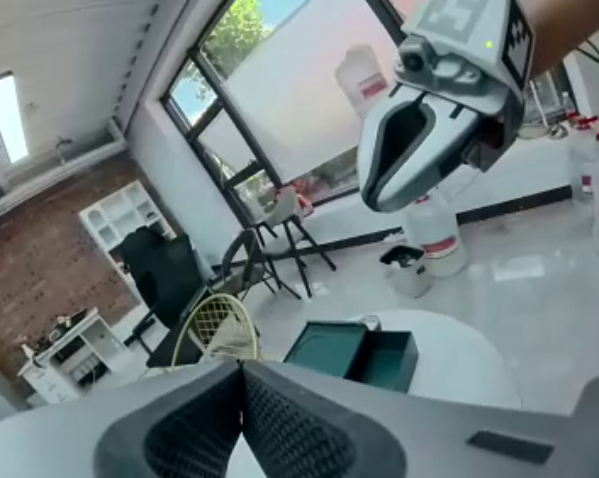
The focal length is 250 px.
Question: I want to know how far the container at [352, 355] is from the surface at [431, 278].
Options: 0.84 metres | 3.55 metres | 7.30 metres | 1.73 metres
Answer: 1.73 metres

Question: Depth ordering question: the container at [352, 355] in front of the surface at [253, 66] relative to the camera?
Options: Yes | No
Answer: Yes

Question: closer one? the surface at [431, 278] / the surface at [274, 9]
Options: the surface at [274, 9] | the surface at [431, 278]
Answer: the surface at [431, 278]

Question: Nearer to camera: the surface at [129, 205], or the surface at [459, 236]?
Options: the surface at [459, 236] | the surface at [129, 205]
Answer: the surface at [459, 236]

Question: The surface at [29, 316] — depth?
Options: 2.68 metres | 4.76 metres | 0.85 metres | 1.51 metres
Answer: 2.68 metres

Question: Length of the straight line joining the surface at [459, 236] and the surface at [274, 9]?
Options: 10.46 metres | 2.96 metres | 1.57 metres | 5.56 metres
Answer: 2.96 metres

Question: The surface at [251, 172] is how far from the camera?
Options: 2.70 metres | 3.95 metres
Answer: 3.95 metres

